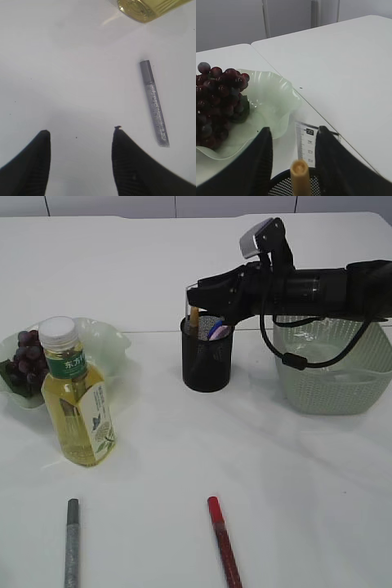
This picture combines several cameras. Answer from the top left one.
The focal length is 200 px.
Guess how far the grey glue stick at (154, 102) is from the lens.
28.1 centimeters or so.
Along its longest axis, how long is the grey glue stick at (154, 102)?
Roughly 12.6 centimeters at its longest.
